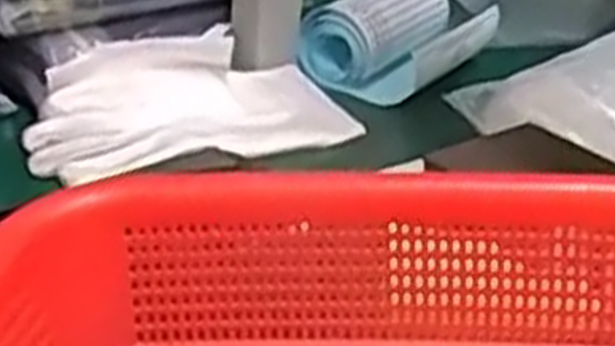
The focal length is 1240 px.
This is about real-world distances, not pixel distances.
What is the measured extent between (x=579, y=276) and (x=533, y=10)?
42.6cm

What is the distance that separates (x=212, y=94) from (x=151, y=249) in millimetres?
244

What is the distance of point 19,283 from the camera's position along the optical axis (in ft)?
1.502

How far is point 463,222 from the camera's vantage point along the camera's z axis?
1.539 ft

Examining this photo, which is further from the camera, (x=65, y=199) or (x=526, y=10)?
(x=526, y=10)

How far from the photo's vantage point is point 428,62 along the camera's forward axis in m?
0.740

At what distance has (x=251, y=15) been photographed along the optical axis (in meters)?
0.729

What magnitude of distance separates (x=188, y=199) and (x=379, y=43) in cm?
29.1

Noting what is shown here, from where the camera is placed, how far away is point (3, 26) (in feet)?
2.160

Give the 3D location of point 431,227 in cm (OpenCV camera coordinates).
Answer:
(4.7, 2.1, 47.2)

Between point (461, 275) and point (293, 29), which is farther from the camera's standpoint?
point (293, 29)

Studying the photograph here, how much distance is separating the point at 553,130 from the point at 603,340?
0.656ft

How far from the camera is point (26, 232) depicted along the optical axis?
0.468 metres

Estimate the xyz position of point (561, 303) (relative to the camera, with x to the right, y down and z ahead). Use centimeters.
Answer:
(9.8, 5.1, 47.4)

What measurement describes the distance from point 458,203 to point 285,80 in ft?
0.954

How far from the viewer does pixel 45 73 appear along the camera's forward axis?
67.5 cm

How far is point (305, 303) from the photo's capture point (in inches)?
19.39

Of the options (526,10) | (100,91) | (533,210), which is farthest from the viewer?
(526,10)

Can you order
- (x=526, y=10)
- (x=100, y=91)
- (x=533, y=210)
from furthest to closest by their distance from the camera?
(x=526, y=10) > (x=100, y=91) > (x=533, y=210)

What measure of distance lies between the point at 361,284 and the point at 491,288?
0.167 ft

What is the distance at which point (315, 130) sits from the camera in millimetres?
693

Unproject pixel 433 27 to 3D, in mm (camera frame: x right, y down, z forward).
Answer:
(79, -92, 777)
